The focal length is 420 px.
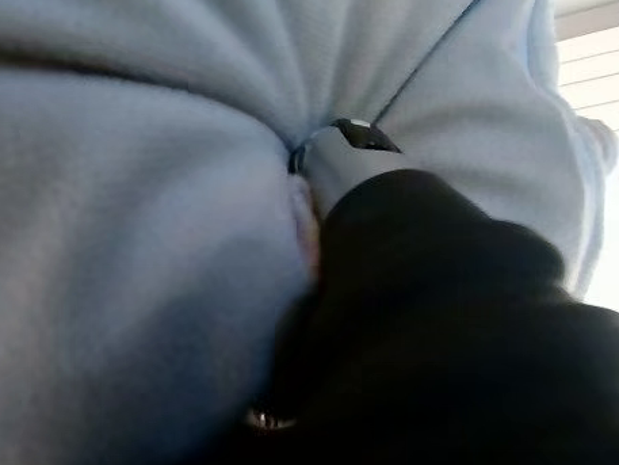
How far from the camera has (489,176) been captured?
93mm

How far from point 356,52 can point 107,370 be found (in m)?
0.077

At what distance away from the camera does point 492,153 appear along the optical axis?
93 mm

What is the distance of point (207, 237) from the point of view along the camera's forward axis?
0.201 ft

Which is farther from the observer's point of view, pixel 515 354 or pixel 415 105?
pixel 415 105

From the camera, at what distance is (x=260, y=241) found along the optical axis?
0.217 feet

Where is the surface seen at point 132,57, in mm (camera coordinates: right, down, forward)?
(-26, -26, 59)

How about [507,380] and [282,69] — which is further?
[282,69]

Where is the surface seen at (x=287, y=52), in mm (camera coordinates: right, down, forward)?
(-4, -36, 81)

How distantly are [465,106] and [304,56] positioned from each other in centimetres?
3.7

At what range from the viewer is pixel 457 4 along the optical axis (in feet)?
0.316

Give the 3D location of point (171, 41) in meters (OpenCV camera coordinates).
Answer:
(-0.022, -0.030, 0.063)

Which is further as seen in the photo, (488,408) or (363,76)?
(363,76)

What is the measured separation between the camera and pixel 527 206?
9.4cm

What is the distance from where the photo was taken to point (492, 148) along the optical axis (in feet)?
0.306

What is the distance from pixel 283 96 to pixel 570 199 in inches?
2.53

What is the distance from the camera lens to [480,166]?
0.305 ft

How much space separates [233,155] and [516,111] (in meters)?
0.064

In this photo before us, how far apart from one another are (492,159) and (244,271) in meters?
0.061

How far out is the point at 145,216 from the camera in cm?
5.6
